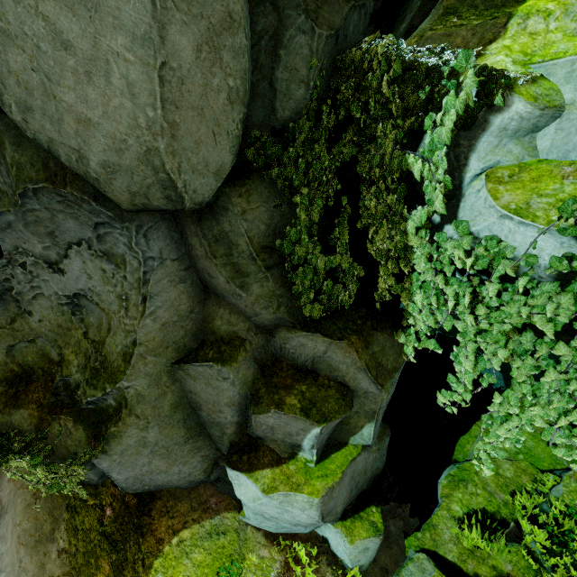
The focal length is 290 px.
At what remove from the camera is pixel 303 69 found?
151 inches

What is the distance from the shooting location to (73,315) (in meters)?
5.06

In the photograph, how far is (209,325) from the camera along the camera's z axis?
17.1 feet

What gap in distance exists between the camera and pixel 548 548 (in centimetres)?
611

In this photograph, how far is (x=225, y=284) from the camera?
473cm

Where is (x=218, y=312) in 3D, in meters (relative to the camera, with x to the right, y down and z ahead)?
(-1.24, 0.42, 5.11)

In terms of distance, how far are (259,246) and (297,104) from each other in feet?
6.90

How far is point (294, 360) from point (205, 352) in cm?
161

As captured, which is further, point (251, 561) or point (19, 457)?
point (251, 561)

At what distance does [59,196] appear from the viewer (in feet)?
12.6

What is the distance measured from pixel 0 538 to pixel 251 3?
10.9 m

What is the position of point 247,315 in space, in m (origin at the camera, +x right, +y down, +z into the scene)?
(-0.70, 0.47, 4.91)

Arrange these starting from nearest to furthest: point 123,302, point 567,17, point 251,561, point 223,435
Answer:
point 567,17, point 123,302, point 223,435, point 251,561

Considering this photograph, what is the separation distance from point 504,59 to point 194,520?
28.6ft

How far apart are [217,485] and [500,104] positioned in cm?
772

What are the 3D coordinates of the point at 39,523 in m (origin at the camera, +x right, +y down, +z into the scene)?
(-4.97, 4.68, 5.75)

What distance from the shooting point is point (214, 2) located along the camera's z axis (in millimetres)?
2672

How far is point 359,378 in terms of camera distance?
5.13 metres

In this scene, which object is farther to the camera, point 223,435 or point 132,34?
point 223,435

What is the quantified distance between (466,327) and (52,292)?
20.8ft

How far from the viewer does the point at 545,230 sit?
2506mm

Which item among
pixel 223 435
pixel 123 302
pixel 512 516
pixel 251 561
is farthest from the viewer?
pixel 512 516

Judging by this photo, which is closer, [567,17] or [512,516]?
[567,17]
